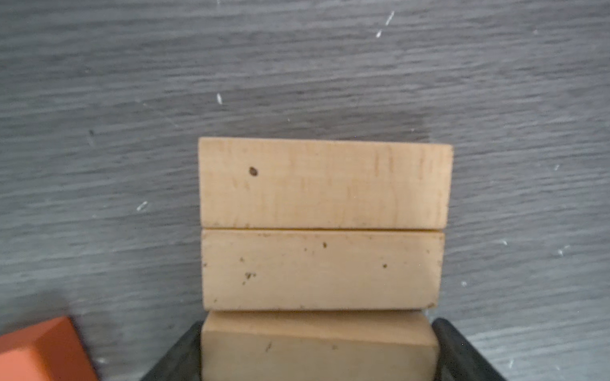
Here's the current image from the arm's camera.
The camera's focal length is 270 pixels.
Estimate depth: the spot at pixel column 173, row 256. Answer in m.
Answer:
The camera is 0.096 m from the spot at pixel column 173, row 256.
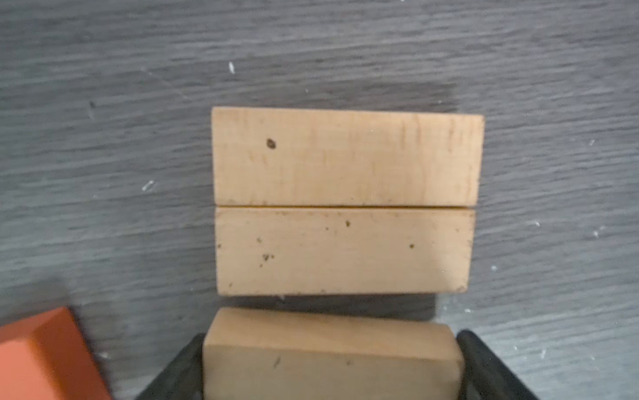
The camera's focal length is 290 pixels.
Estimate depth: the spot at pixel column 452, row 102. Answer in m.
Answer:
The camera is 0.094 m from the spot at pixel column 452, row 102.
